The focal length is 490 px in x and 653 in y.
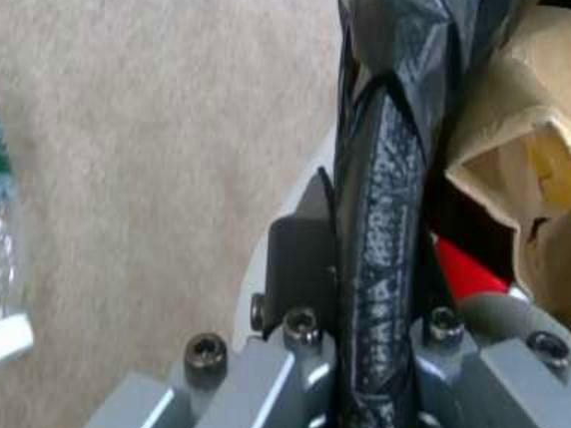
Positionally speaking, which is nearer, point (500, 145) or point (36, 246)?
point (500, 145)

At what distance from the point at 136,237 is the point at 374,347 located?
0.395 meters

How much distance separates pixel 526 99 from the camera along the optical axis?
12.6 centimetres

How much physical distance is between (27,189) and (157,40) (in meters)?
0.181

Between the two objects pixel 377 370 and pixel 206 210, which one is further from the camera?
pixel 206 210

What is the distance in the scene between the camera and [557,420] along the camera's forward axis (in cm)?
7.0

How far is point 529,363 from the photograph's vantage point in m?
0.080

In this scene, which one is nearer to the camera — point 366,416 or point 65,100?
point 366,416

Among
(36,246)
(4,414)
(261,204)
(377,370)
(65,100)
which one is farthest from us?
(261,204)

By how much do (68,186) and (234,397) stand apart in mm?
404

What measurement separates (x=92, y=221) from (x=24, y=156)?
70 millimetres

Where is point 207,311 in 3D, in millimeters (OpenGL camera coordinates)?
(-74, -70, -464)

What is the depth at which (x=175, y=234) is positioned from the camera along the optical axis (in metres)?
0.471

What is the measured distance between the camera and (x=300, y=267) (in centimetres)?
10.8

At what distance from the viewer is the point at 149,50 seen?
513mm

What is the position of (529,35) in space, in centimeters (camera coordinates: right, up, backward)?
(7.4, 4.1, -14.5)

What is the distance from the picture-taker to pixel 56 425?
37.8cm

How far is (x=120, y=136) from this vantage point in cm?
47.1

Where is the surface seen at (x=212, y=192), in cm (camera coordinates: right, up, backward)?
(-7.6, 1.7, -50.3)

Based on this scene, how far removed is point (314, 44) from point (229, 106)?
0.158 m

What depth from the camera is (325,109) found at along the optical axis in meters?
0.615

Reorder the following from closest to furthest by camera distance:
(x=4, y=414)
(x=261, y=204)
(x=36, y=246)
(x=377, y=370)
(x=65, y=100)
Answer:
(x=377, y=370), (x=4, y=414), (x=36, y=246), (x=65, y=100), (x=261, y=204)

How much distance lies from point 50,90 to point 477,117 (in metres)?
0.422
